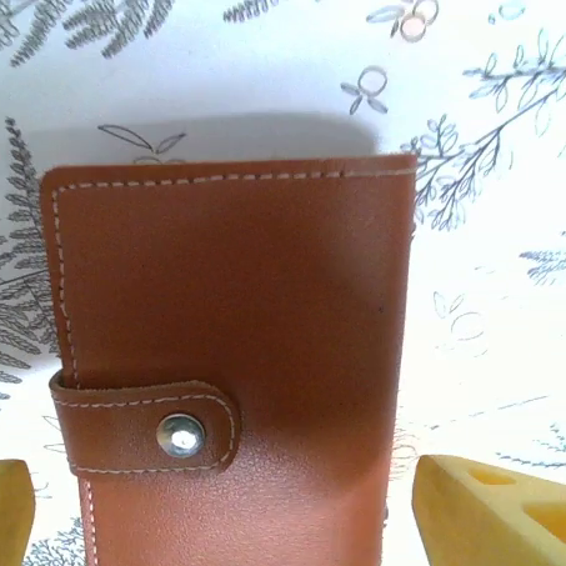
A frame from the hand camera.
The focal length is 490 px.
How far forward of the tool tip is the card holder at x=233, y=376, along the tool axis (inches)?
0.5 inches
